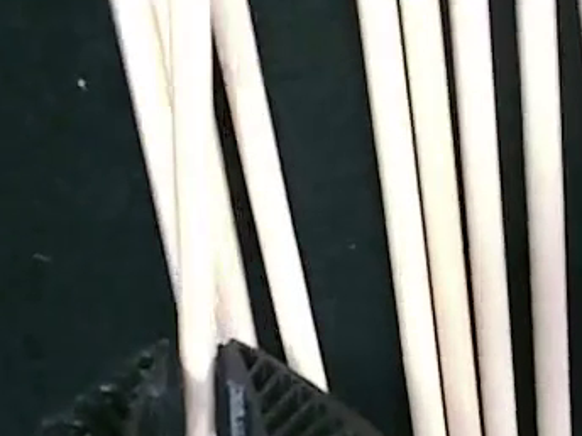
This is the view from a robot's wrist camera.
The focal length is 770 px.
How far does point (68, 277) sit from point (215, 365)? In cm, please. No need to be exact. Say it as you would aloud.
three centimetres
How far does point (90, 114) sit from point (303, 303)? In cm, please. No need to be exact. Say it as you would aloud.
five centimetres
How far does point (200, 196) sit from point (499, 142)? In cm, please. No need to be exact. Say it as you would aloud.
five centimetres
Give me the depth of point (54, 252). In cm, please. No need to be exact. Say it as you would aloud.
twelve centimetres
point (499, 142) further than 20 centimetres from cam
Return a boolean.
false
